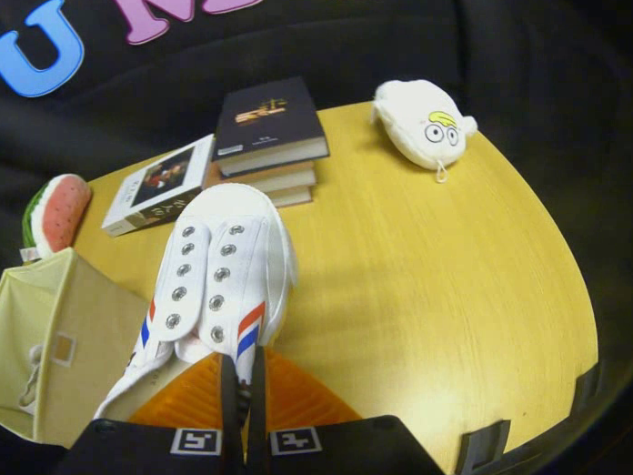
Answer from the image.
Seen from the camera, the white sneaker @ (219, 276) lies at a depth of 15 cm.
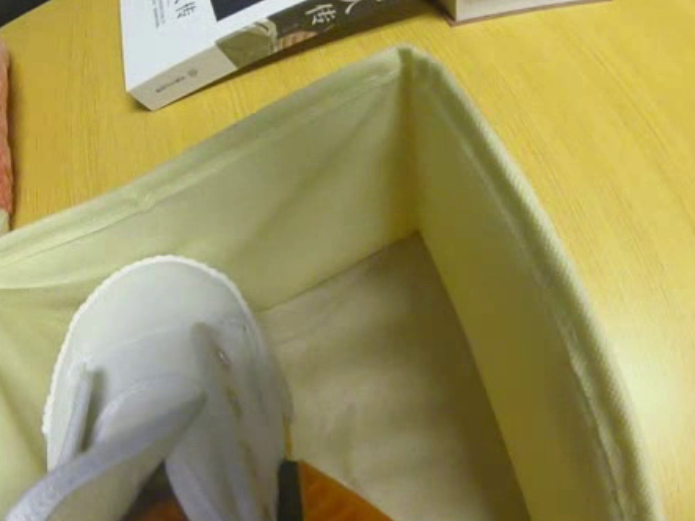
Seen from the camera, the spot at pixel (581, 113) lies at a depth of 32 cm.
